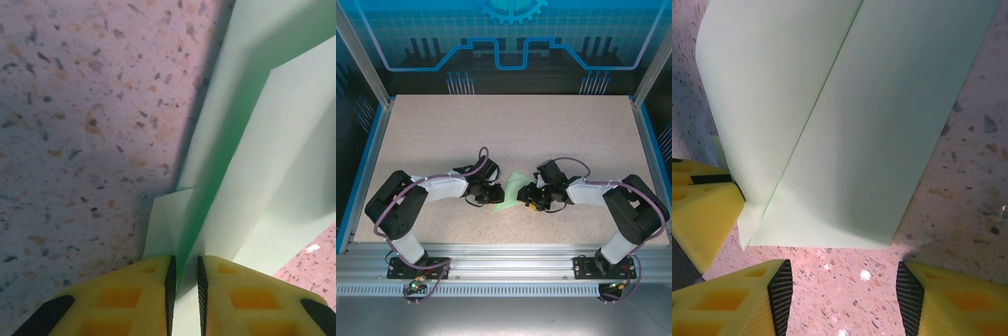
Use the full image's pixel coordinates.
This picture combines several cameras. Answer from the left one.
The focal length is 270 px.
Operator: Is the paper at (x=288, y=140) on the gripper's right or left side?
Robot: Right
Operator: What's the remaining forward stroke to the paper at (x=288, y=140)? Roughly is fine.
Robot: 1 in
